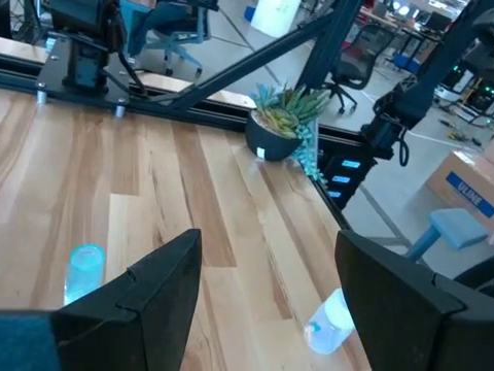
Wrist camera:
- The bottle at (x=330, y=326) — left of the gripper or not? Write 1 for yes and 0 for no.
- 0
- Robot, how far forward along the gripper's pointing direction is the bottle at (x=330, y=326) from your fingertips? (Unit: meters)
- Roughly 0.134m.
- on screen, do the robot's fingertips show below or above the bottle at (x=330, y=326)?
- Above.
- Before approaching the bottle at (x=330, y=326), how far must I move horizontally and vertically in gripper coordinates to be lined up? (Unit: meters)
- 0.064m to the right / 0.156m down.
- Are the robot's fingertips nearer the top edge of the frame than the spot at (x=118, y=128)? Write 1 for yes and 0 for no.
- 0.
